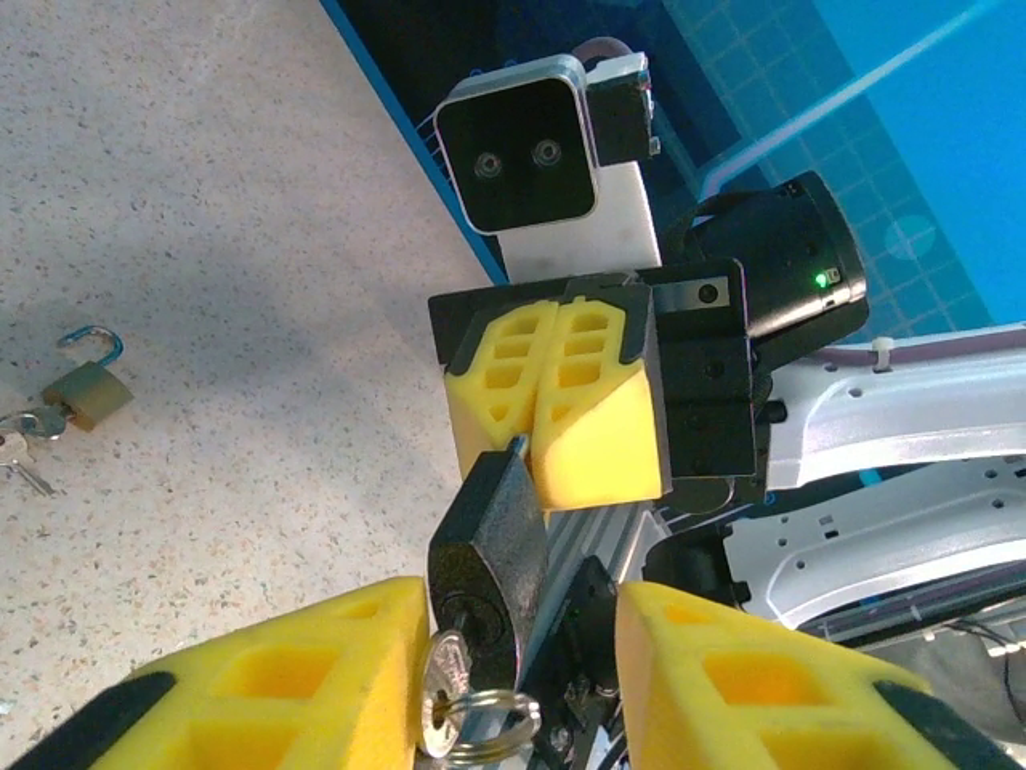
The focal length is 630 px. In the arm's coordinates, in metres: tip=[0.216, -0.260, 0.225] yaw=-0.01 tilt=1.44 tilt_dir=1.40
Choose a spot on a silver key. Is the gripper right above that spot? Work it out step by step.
Silver key: at (441, 682)
Where the gripper would land: (507, 619)
Offset right in the image ≈ -0.008 m
Offset up in the image ≈ -0.011 m
Image right, in the arm's axes = (cos(yaw), sin(yaw)) = (cos(-0.01), sin(-0.01)) = (1.000, -0.010)
Image up, in the arm's axes = (-sin(yaw), cos(yaw)) = (0.010, 1.000)
Move = offset right * image right + offset up * image up = -0.008 * (1.000, -0.010) + (-0.011) * (0.010, 1.000) = (-0.008, -0.011) m
Goal = tip + move = (0.216, -0.260) + (-0.008, -0.011) = (0.208, -0.271) m
Distance to move = sqrt((-0.008)^2 + (-0.011)^2) = 0.014 m
Lined up (within 0.02 m)? 0.014 < 0.02, so yes
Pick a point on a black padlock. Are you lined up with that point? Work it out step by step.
Black padlock: at (489, 554)
Where the gripper would land: (507, 619)
Offset right in the image ≈ -0.007 m
Offset up in the image ≈ 0.007 m
Image right, in the arm's axes = (cos(yaw), sin(yaw)) = (cos(-0.01), sin(-0.01)) = (1.000, -0.010)
Image up, in the arm's axes = (-sin(yaw), cos(yaw)) = (0.010, 1.000)
Move = offset right * image right + offset up * image up = -0.007 * (1.000, -0.010) + 0.007 * (0.010, 1.000) = (-0.007, 0.007) m
Goal = tip + move = (0.216, -0.260) + (-0.007, 0.007) = (0.209, -0.253) m
Distance to move = sqrt((-0.007)^2 + 0.007^2) = 0.010 m
Lined up (within 0.02 m)? 0.010 < 0.02, so yes
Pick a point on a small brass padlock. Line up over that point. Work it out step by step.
Small brass padlock: at (88, 390)
Where the gripper would land: (507, 619)
Offset right in the image ≈ -0.053 m
Offset up in the image ≈ 0.150 m
Image right, in the arm's axes = (cos(yaw), sin(yaw)) = (cos(-0.01), sin(-0.01)) = (1.000, -0.010)
Image up, in the arm's axes = (-sin(yaw), cos(yaw)) = (0.010, 1.000)
Move = offset right * image right + offset up * image up = -0.053 * (1.000, -0.010) + 0.150 * (0.010, 1.000) = (-0.051, 0.151) m
Goal = tip + move = (0.216, -0.260) + (-0.051, 0.151) = (0.165, -0.109) m
Distance to move = sqrt((-0.051)^2 + 0.151^2) = 0.159 m
Lined up already (within 0.02 m)? 0.159 >= 0.02, so no
